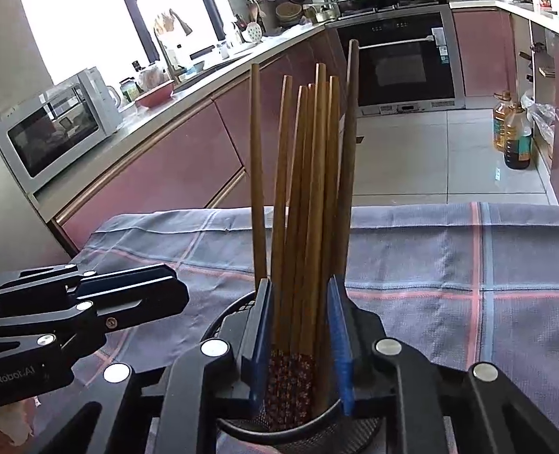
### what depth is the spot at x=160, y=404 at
approximately 0.07 meters

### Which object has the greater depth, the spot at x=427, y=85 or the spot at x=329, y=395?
the spot at x=427, y=85

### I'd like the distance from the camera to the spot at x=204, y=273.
approximately 0.36 meters

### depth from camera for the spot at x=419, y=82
approximately 1.99 meters

